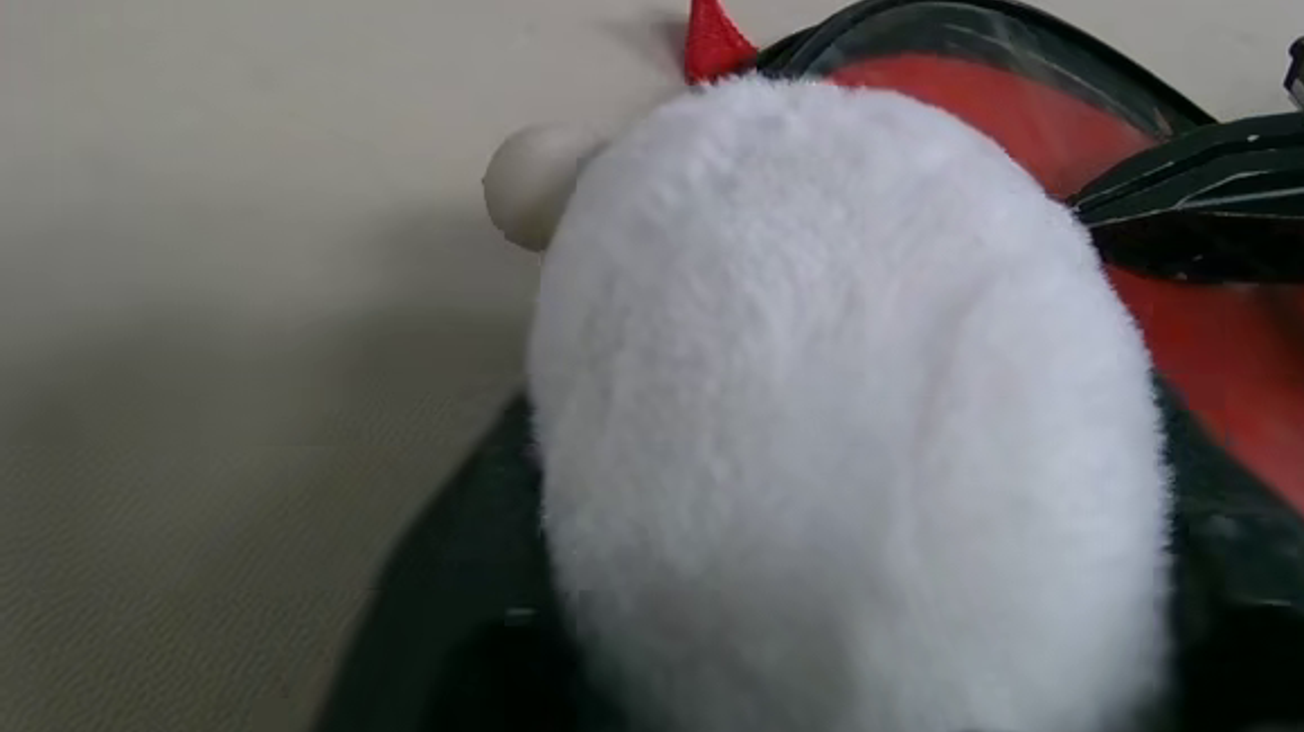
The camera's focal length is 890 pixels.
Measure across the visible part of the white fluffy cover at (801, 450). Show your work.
True span ≈ 4.7 cm
Endpoints: (540, 496), (1153, 390)
Span in the image = √((1153 - 540)² + (496 - 390)²) = 622 px
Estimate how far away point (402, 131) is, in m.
0.15
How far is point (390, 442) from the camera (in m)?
0.11
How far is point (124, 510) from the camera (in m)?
0.10
